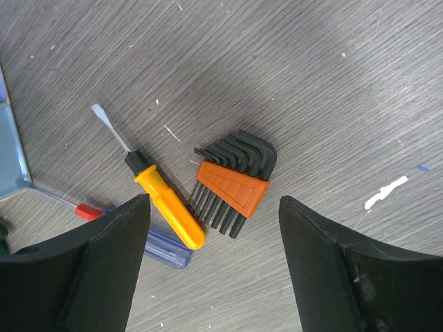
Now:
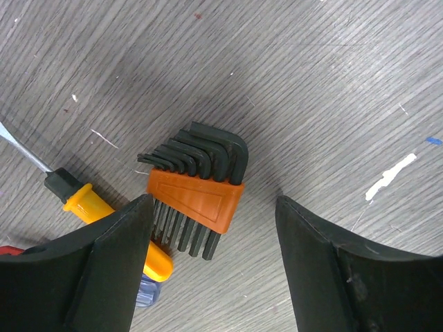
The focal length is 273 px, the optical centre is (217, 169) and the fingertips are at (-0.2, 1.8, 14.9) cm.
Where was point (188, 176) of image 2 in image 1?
[229, 169]
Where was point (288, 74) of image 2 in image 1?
[313, 104]
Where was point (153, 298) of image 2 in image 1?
[184, 264]
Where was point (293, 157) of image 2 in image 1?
[310, 166]
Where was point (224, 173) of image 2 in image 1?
[256, 171]
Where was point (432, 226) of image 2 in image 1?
[418, 239]
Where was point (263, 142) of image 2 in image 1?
[289, 152]
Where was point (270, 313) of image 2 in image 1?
[276, 295]
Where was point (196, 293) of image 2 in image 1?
[218, 267]
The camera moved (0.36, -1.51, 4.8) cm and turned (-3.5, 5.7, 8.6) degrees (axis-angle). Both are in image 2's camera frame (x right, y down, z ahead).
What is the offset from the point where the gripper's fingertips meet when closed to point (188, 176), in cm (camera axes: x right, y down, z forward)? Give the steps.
In image 1: (229, 169)
Lens distortion: small
Without the rotation = (229, 169) rotated by (3.5, -5.7, -8.6) degrees = (201, 153)
Shift in y = 153 - 176 = -23 px
Pixels from centre = 153 - 169 = -16 px
Depth = (focal length · move down - pixels from centre · move ahead) / shift = (273 · (-1.51) - (-16) · 4.8) / (-23) = (-412.23 - (-76.8)) / (-23) = -335.43 / (-23) = 14.6 cm
Right of the camera = (x - centre x) · depth / focal length = (188 - 217) · 14.6 / 273 = -1.6 cm
Down from the camera = (y - centre y) · depth / focal length = (176 - 169) · 14.6 / 273 = 0.4 cm
From the fingertips = (right, down, depth) - fingertips = (-1.6, 0.4, 14.6) - (-0.2, 1.8, 14.9) = (-1.4, -1.4, -0.3) cm
Between the fingers? maybe
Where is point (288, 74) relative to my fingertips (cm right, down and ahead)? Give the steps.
In image 1: (313, 104)
Lens distortion: small, but there's too little parallax to triangulate reliably
Estimated depth ≈ 12.5 cm
Right of the camera = (x - centre x) · depth / focal length = (288 - 217) · 12.5 / 273 = 3.3 cm
Down from the camera = (y - centre y) · depth / focal length = (74 - 169) · 12.5 / 273 = -4.3 cm
From the fingertips = (right, down, depth) - fingertips = (3.3, -4.3, 12.5) - (-0.2, 1.8, 14.9) = (3.5, -6.1, -2.4) cm
Between the fingers? no
